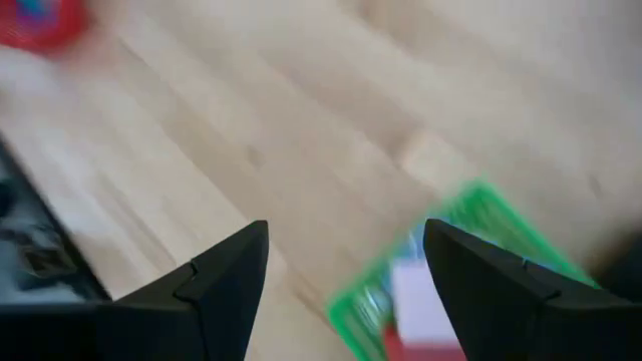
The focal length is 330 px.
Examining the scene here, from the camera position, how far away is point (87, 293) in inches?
15.24

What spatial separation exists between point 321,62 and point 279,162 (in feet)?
0.37

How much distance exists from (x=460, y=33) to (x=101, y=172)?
0.44 m

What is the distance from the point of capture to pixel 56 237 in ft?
1.36

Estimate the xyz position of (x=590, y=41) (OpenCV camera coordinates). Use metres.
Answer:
(0.225, -0.115, 0.269)

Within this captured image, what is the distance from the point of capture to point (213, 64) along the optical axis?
383mm

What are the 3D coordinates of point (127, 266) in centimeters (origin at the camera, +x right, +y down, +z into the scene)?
(-22.4, 10.1, 37.9)

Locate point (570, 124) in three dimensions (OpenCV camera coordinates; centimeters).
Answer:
(20.5, -4.5, 26.5)

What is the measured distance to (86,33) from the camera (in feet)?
1.50

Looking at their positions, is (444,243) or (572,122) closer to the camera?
(444,243)

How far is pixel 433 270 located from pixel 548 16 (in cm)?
29.9

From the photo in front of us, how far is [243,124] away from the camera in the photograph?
35.9 cm

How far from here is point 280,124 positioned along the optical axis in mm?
345

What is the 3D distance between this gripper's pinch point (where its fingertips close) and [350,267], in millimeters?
204

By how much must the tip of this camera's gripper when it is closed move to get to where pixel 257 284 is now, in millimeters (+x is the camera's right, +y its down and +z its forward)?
(-28, 11, -17)

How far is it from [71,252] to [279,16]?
1.259ft

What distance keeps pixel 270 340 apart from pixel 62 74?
1.525 ft

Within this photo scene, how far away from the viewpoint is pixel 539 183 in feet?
0.87

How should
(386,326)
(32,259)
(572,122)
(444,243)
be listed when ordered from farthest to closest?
(32,259) → (572,122) → (386,326) → (444,243)

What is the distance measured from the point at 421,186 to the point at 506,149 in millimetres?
76

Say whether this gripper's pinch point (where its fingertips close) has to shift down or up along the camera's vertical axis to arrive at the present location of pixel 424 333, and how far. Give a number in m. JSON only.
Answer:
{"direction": "down", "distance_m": 0.084}

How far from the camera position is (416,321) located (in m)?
0.22

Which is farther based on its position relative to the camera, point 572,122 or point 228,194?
point 228,194

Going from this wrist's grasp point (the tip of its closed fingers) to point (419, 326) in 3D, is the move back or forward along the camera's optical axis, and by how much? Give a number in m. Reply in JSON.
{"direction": "forward", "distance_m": 0.109}

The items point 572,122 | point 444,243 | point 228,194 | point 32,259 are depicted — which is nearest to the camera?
point 444,243

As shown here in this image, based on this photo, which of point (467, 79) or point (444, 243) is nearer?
point (444, 243)

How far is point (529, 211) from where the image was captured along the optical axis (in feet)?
0.87
